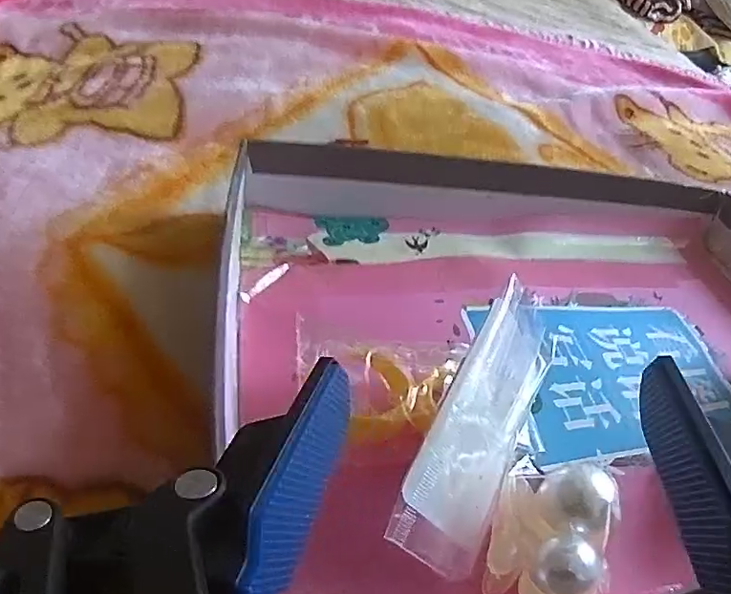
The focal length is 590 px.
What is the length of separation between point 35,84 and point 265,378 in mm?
307

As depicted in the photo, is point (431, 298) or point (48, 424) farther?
point (431, 298)

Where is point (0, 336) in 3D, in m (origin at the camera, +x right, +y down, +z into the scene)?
(-0.145, 0.020, 0.199)

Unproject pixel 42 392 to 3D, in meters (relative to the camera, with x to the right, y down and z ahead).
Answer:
(-0.117, 0.036, 0.187)

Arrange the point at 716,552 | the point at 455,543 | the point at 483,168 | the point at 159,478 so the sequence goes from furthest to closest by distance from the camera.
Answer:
the point at 483,168 > the point at 159,478 > the point at 455,543 > the point at 716,552

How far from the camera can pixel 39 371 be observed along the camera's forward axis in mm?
192

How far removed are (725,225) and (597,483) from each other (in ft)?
0.849

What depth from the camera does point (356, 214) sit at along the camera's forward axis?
29.5 centimetres

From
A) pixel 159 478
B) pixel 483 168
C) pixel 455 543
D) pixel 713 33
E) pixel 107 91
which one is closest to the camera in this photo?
pixel 455 543

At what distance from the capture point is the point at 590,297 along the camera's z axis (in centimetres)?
27.4

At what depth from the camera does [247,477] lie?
0.274ft

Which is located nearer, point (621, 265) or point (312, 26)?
point (621, 265)

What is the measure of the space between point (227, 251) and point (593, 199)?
8.35 inches

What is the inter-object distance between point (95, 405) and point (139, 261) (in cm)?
7.6

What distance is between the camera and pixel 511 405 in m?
0.168

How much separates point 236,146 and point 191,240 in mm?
94

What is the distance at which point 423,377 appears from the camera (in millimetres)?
201

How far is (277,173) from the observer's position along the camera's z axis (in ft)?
0.909

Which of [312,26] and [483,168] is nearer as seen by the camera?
[483,168]

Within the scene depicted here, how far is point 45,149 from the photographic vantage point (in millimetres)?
298

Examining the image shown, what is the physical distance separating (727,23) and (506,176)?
1.579 metres

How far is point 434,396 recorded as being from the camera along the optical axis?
0.643 ft

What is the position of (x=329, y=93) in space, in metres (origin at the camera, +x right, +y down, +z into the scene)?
(-0.030, -0.146, 0.410)
